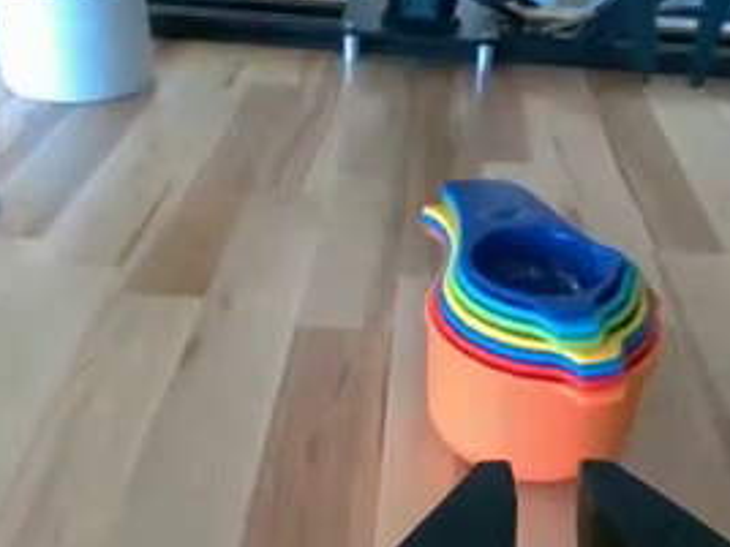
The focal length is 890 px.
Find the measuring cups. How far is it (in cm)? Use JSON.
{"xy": [540, 357], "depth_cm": 28.5}
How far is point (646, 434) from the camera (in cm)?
35.4
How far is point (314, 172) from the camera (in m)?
0.529
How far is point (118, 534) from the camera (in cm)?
29.0
